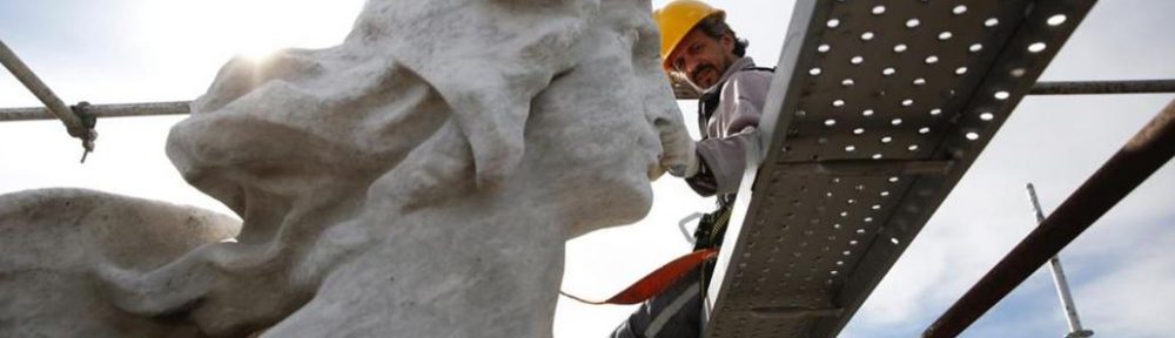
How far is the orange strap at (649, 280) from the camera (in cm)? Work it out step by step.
Opposite edges: (567, 297), (716, 252)
Actual size ≈ 35.6 cm
Size in the image = √((716 - 567)² + (297 - 252)²) = 156 px
Focal length ≈ 920 px
Depth = focal length · actual size / size in the image = 920 · 35.6 / 156 = 209.9 cm
